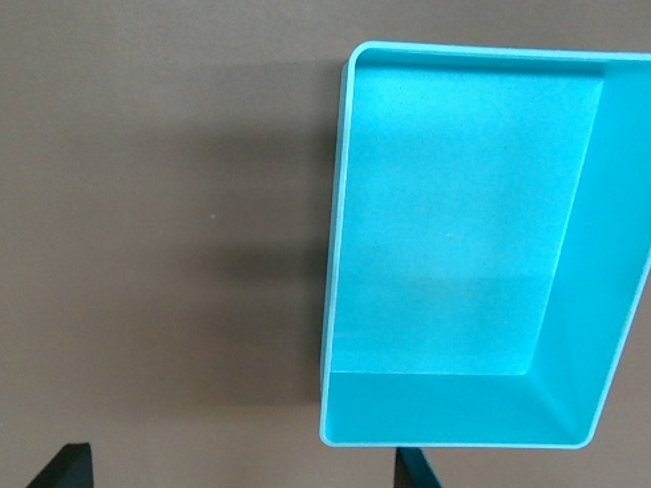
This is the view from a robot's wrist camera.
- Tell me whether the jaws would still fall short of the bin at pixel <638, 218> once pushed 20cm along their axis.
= Yes.
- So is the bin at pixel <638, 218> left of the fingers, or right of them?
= right
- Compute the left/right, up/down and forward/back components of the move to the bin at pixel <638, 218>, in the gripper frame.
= 28.7cm right, 7.5cm up, 23.6cm forward.
